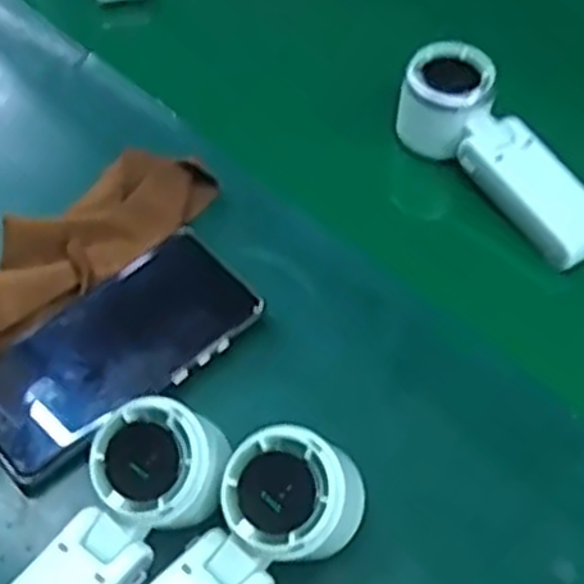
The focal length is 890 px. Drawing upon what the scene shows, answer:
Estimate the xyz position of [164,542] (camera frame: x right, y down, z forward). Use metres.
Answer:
(-0.062, 0.122, 0.422)

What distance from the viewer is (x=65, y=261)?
522 millimetres

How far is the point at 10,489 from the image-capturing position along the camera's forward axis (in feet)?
1.463

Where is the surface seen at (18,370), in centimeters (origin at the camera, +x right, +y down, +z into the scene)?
(-14.8, 4.3, 47.5)

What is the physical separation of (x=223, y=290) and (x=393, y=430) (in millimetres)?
122

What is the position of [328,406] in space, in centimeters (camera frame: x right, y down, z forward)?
(2.0, 6.2, 47.5)

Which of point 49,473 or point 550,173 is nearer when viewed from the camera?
point 49,473

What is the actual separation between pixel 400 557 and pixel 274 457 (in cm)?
8.8

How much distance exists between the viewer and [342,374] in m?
0.485

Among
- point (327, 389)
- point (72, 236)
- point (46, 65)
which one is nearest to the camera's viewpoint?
point (327, 389)

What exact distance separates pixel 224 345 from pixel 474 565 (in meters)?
0.174

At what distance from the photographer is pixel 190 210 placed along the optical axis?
0.554m

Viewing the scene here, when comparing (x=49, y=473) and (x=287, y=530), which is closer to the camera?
(x=287, y=530)

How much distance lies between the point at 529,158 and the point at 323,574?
289 mm

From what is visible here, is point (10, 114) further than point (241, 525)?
Yes

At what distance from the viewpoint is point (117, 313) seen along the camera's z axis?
0.492m

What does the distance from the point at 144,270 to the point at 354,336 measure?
12.6 cm

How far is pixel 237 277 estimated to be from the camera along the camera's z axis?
0.503 meters

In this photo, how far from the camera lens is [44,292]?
0.510 metres

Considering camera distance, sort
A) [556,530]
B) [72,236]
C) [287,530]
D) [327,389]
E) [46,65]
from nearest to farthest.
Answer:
[287,530] < [556,530] < [327,389] < [72,236] < [46,65]

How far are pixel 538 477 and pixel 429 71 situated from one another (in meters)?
0.268

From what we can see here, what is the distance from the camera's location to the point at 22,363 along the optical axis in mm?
478

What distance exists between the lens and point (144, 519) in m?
0.393
